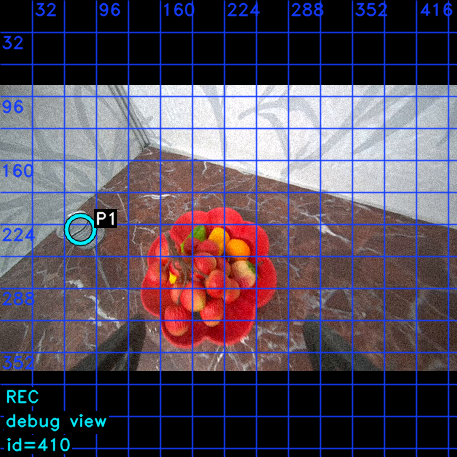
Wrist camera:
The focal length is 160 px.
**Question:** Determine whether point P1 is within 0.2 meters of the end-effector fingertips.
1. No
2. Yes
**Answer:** 1

